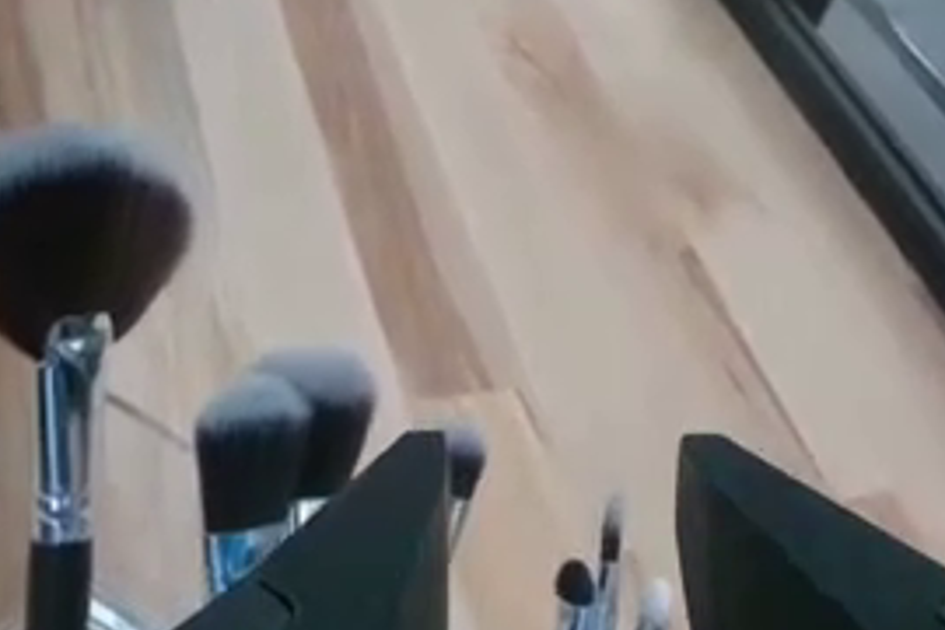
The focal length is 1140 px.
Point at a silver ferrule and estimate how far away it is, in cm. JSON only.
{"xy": [82, 337], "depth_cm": 22.1}
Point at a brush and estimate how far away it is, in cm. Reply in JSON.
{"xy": [253, 425], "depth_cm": 19.7}
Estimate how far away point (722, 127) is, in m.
0.494
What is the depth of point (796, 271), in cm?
43.9
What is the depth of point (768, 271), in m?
0.435
